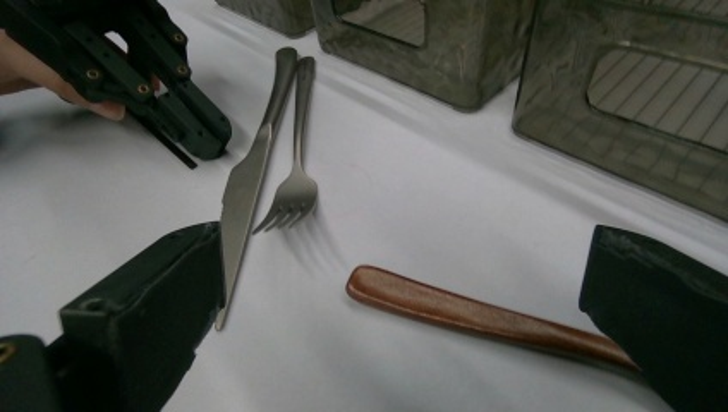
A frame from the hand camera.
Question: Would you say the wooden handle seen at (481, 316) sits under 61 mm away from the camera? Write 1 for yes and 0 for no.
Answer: 0

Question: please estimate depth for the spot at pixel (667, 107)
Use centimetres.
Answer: Roughly 20.6 cm.

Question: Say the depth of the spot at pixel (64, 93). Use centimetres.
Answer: It's 20.3 cm away.

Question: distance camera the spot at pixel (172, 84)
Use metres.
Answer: 0.220 m, roughly.

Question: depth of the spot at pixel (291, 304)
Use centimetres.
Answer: 15.8 cm or so.

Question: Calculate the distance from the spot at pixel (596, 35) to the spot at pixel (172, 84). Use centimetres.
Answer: Best guess: 21.9 cm.

